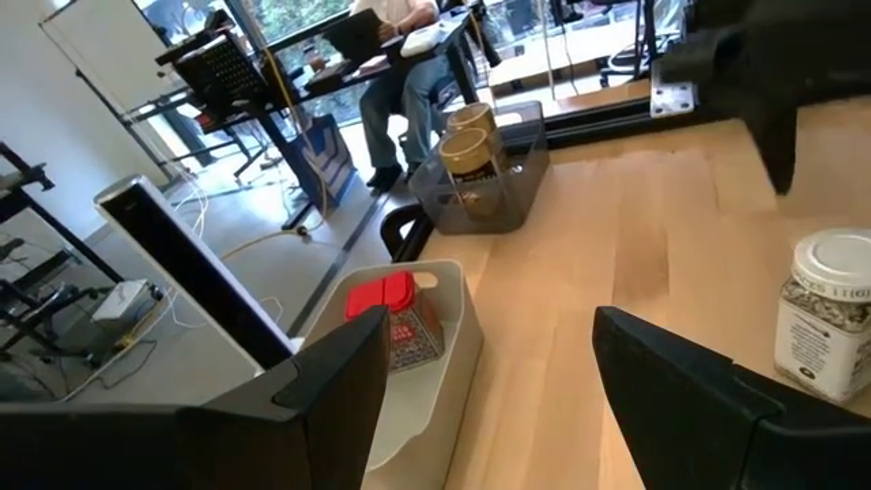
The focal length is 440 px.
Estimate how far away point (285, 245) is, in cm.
274.8
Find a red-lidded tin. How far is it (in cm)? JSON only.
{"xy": [395, 291], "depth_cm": 39.0}
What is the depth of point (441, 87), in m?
2.209
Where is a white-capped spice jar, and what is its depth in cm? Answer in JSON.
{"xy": [824, 312], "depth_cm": 24.0}
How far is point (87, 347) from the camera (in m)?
2.309
